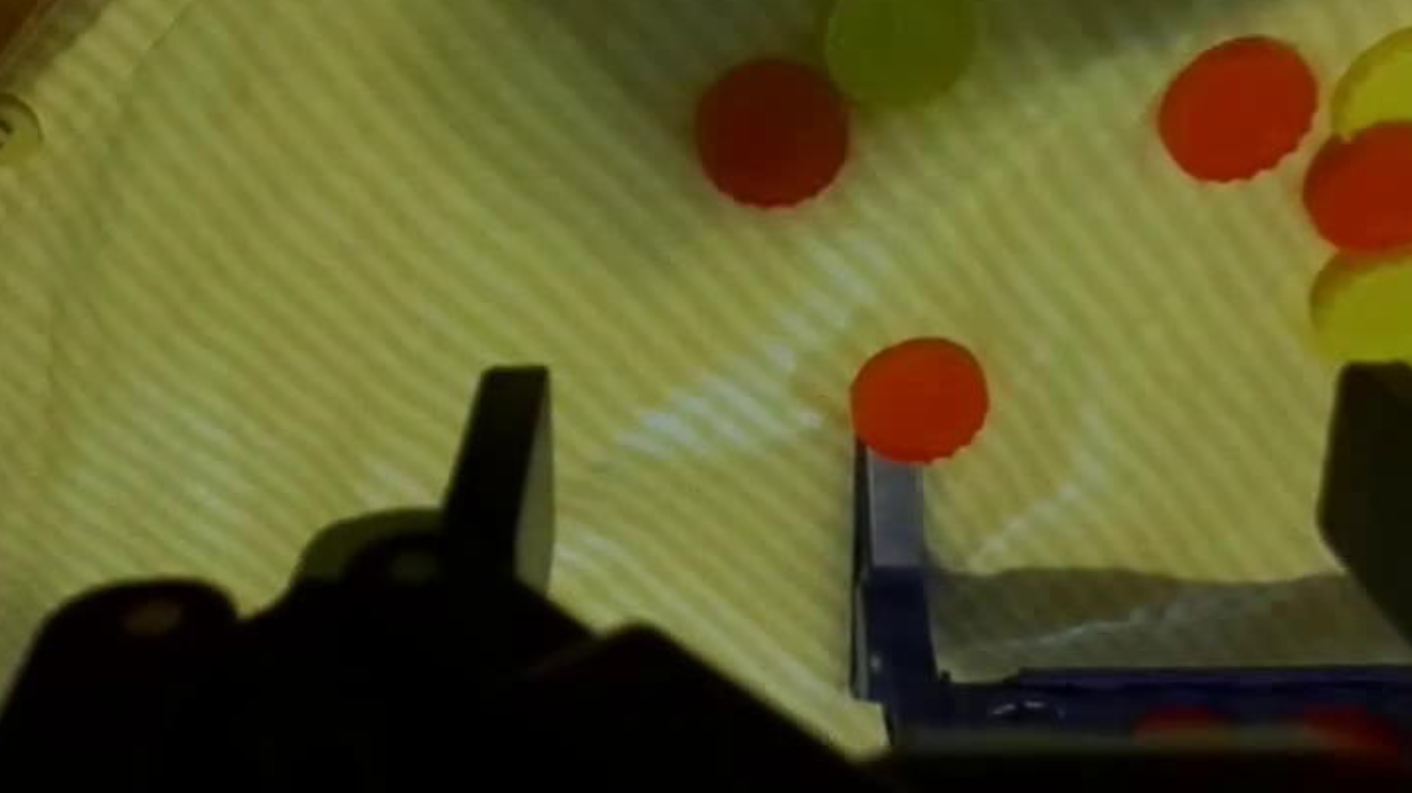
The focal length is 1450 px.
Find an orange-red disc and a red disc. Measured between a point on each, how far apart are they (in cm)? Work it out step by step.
Orange-red disc: at (920, 384), depth ≈ 33.5 cm
Red disc: at (772, 111), depth ≈ 29.8 cm
Difference in the image plane ≈ 7.0 cm
Depth difference = 33.5 − 29.8 = 3.7 cm
Distance = √(difference in the image plane² + depth difference²) = √(7.0² + 3.7²) = 7.9 cm
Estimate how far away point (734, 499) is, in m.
0.35
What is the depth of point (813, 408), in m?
0.34
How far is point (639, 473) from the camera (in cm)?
34.9
